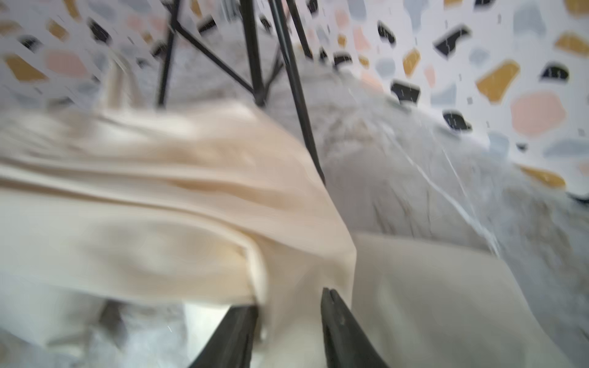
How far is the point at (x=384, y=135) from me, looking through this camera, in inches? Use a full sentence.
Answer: The point at (x=384, y=135) is at a depth of 13.8in.
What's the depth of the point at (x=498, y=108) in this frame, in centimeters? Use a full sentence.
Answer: The point at (x=498, y=108) sits 31.4cm from the camera.
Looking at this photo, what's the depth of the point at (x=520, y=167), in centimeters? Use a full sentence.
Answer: The depth of the point at (x=520, y=167) is 33.4cm.
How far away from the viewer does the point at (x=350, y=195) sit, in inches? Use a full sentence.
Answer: The range from the camera to the point at (x=350, y=195) is 11.8in.
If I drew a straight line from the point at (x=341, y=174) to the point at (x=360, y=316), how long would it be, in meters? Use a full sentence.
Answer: distance from the point at (x=341, y=174) to the point at (x=360, y=316) is roughly 0.180m
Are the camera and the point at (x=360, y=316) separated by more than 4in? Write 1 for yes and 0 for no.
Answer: 1
